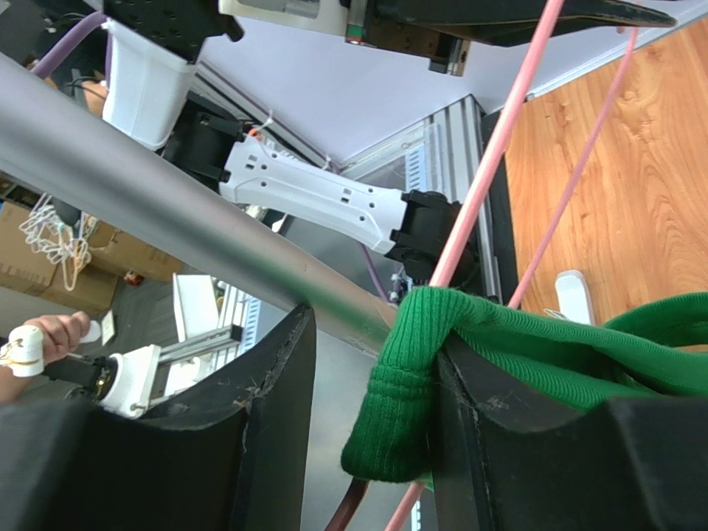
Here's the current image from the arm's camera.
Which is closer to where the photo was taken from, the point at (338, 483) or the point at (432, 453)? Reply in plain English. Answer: Should be the point at (432, 453).
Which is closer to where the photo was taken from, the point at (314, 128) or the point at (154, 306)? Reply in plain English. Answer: Should be the point at (314, 128).
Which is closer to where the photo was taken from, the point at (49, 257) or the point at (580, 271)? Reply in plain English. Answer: Should be the point at (580, 271).
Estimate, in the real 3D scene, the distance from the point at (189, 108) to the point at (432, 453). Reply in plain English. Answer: Around 0.454 meters.
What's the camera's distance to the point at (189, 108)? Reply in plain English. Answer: 0.482 meters from the camera.
